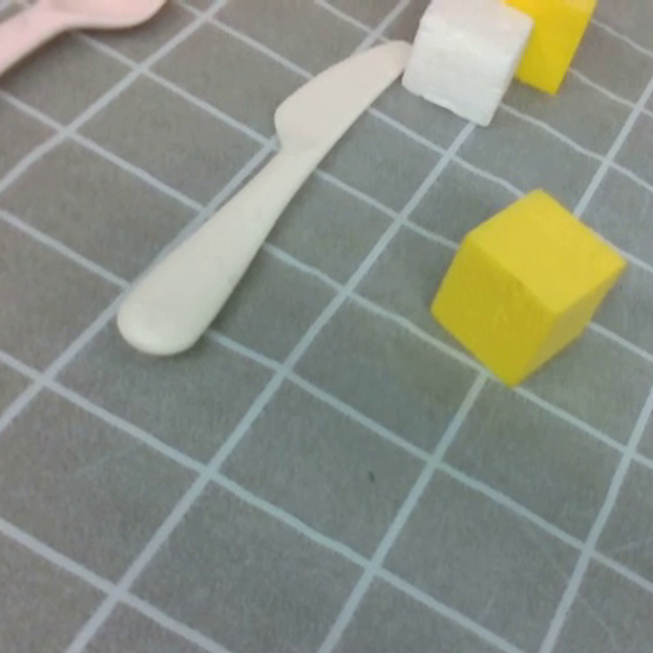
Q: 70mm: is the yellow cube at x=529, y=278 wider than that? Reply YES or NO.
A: NO
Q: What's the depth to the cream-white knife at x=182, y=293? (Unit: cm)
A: about 28.5cm
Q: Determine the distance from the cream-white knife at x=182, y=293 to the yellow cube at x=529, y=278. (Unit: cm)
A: about 9.4cm
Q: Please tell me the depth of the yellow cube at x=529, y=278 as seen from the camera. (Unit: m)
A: about 0.288m
